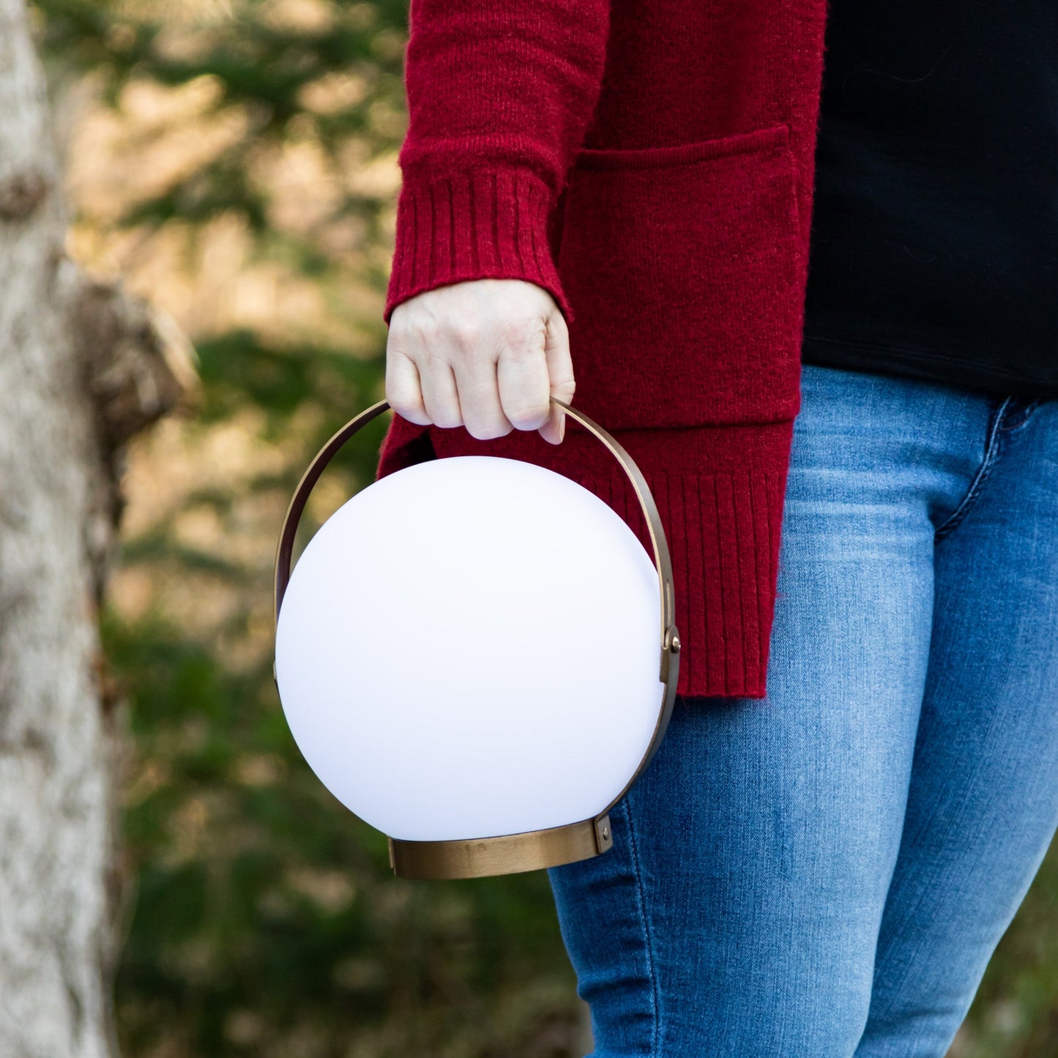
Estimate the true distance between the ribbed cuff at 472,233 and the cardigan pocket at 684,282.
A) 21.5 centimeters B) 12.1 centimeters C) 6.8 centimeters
B
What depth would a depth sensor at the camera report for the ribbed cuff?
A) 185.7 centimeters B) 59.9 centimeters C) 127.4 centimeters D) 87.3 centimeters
D
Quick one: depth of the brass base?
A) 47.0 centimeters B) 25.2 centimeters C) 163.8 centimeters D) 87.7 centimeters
D
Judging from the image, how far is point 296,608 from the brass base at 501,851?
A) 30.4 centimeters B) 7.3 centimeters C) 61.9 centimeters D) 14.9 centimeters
D
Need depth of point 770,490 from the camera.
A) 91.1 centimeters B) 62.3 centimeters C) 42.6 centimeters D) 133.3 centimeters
A
